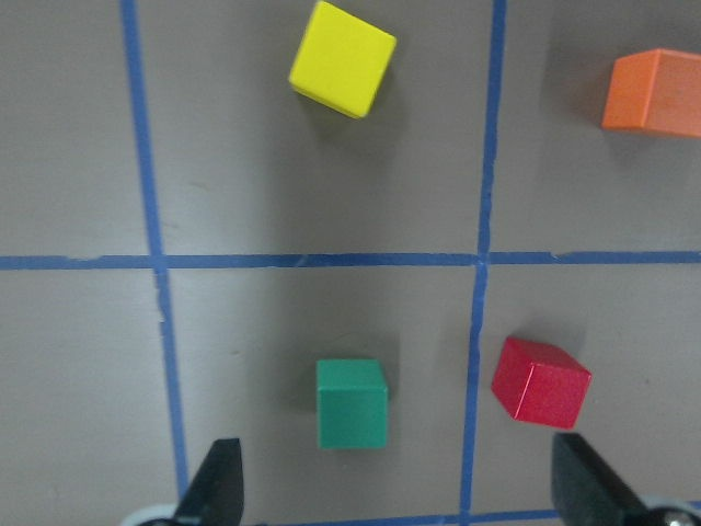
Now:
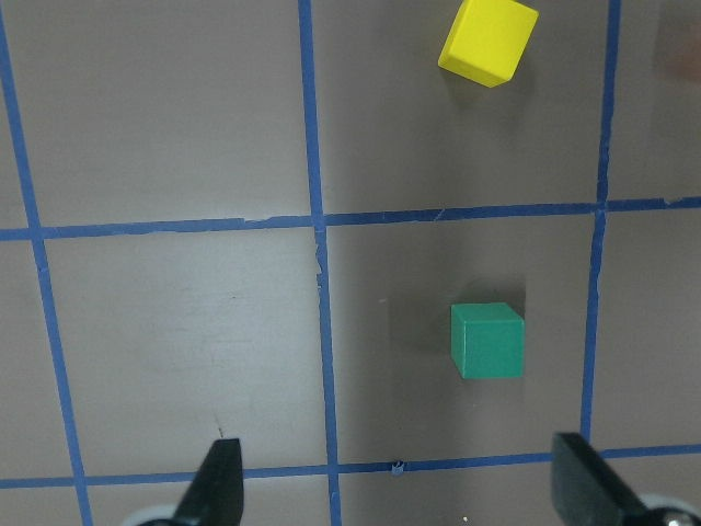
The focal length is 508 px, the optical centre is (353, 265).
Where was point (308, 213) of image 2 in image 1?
[145, 252]
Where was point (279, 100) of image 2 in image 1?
[106, 122]
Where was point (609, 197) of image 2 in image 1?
[491, 249]
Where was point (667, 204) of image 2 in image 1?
[555, 258]
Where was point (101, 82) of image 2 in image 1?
out of view
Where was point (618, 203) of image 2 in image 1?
[501, 255]
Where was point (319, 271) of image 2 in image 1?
[161, 319]
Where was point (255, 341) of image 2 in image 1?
[88, 395]
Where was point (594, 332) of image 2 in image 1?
[474, 392]
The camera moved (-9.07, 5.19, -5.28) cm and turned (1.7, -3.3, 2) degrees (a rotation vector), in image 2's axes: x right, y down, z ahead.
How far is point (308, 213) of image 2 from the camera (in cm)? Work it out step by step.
Match in image 1: (145, 252)
Lens distortion: small
Without the rotation = (145, 252) rotated by (-1.7, 3.3, -2) degrees = (178, 274)
Disparity in x = 178 - 308 = -130 px
Pixels from centre = 178 - 353 = -175 px
Depth = (focal length * move right - pixels from centre * move ahead) / disparity = (508 * (-9.07) - (-175) * (-5.28)) / (-130) = (-4607.56 - 924) / (-130) = -5531.56 / (-130) = 42.6 cm
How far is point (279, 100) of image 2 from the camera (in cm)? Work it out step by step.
Match in image 1: (106, 122)
Lens distortion: small
Without the rotation = (106, 122) rotated by (-1.7, 3.3, -2) degrees = (139, 149)
Disparity in x = 139 - 279 = -140 px
Pixels from centre = 139 - 353 = -214 px
Depth = (focal length * move right - pixels from centre * move ahead) / disparity = (508 * (-9.07) - (-214) * (-5.28)) / (-140) = (-4607.56 - 1129.92) / (-140) = -5737.48 / (-140) = 41.0 cm
